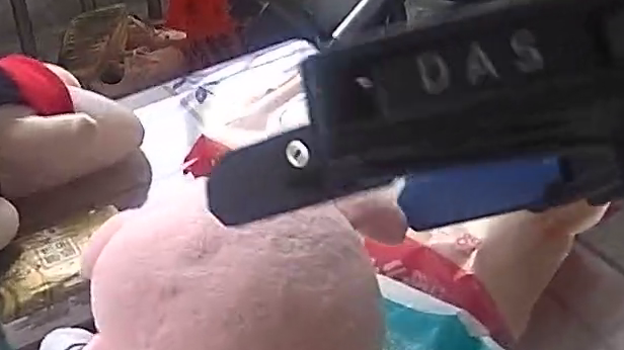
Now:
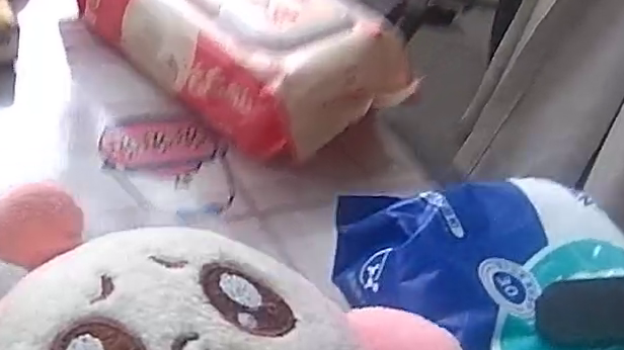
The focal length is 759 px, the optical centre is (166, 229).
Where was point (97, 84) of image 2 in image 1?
hidden
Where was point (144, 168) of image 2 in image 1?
out of view
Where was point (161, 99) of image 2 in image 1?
hidden
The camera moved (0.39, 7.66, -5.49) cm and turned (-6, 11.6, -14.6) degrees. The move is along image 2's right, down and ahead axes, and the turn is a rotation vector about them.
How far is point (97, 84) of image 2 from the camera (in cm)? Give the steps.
Match in image 1: hidden, so can't triangulate
Depth by eye ≈ 41.6 cm
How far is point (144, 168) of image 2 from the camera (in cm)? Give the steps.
Match in image 1: out of view, so can't triangulate
Depth by eye ≈ 37.4 cm
